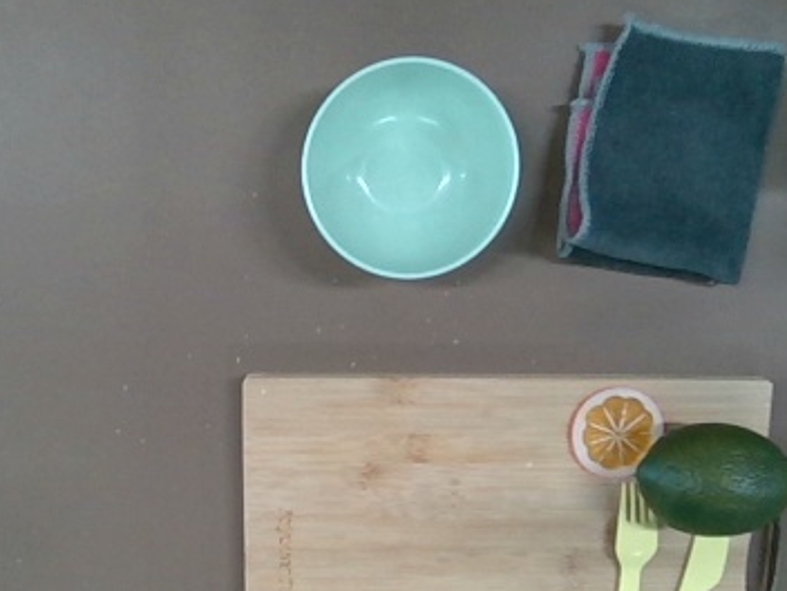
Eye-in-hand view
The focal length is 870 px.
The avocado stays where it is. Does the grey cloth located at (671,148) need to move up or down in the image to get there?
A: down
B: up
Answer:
A
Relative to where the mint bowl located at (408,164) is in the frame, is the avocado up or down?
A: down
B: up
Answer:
A
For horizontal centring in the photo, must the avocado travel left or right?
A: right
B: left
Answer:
B
